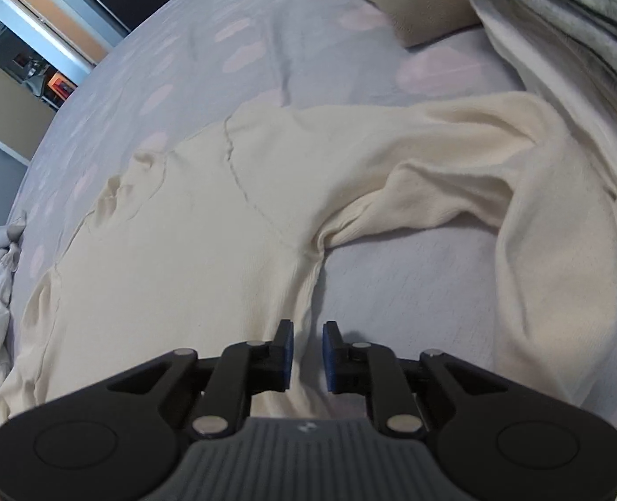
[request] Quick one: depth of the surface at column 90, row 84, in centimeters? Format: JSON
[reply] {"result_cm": 93.9}
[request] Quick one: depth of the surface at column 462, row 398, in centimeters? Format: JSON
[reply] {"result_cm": 6.3}
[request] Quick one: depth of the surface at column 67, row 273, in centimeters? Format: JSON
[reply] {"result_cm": 35.3}
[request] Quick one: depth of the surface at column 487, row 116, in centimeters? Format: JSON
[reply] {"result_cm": 15.1}
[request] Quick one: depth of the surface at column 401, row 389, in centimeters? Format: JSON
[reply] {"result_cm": 7.1}
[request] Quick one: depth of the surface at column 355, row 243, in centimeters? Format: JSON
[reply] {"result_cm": 20.0}
